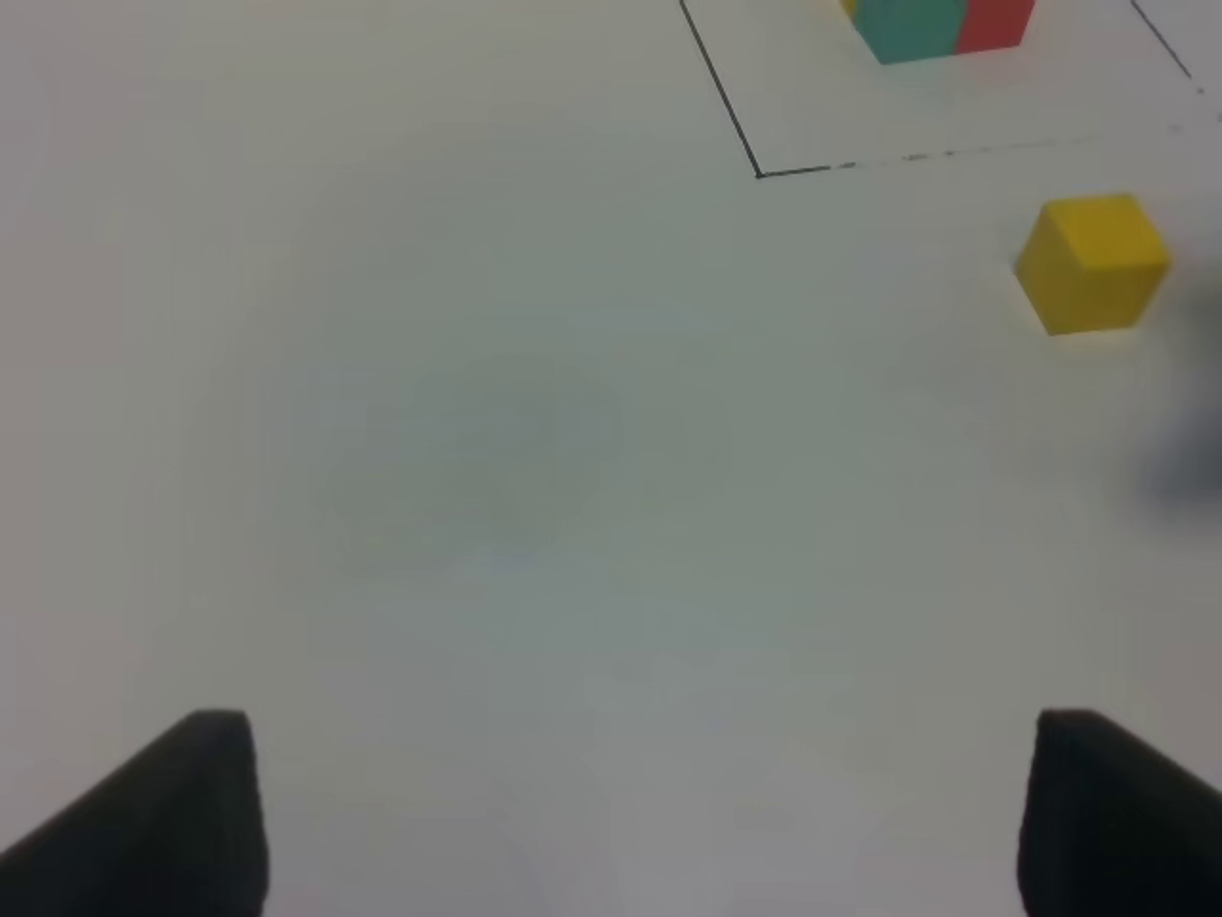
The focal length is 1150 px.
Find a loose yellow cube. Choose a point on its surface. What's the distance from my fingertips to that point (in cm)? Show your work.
Where the fingertips would meet: pixel (653, 748), depth ≈ 12.4 cm
Loose yellow cube: pixel (1089, 260), depth ≈ 45.9 cm
Ahead = object depth − fingertip depth = 45.9 − 12.4 = 33.5 cm
Right of the fingertips ≈ 18.0 cm
Down from the fingertips ≈ -11.1 cm
Total distance = √(ahead² + right² + down²) = √(33.5² + 18.0² + (-11.1)²) = 39.6 cm
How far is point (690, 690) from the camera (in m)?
0.387
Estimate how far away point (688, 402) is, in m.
0.459
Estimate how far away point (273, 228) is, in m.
0.504
